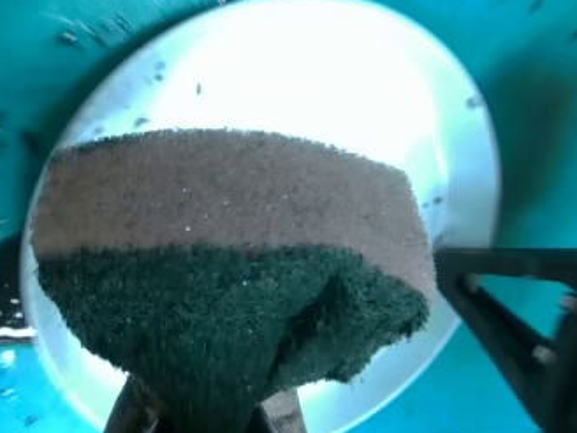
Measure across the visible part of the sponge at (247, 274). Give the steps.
Real size ≈ 4.1 cm
Edge pixels: (166, 132), (309, 381)
Apparent size = √((309 - 166)² + (381 - 132)²) = 287 px
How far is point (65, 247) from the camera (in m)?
0.07
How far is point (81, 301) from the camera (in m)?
0.07
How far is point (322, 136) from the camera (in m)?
0.22
